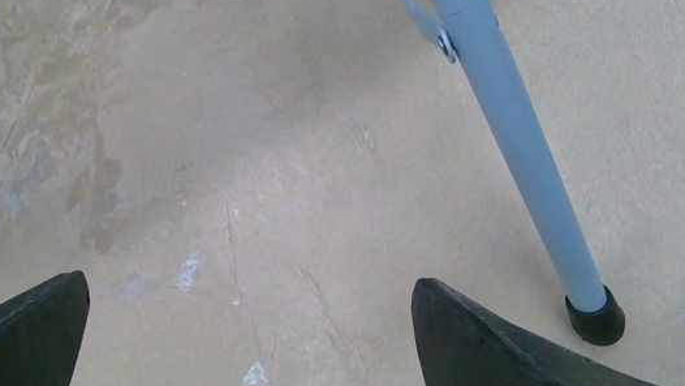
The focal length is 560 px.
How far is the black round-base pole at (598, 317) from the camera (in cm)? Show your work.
True span ≈ 1.9 cm
Edge pixels: (573, 325), (621, 311)
Span in pixels = √((621 - 573)² + (325 - 311)²) = 50 px
Distance = focal length × true span / span in pixels = 560 × 1.9 / 50 = 21.3 cm
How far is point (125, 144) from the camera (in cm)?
34.7
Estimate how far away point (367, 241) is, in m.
0.28
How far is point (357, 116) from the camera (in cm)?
29.2
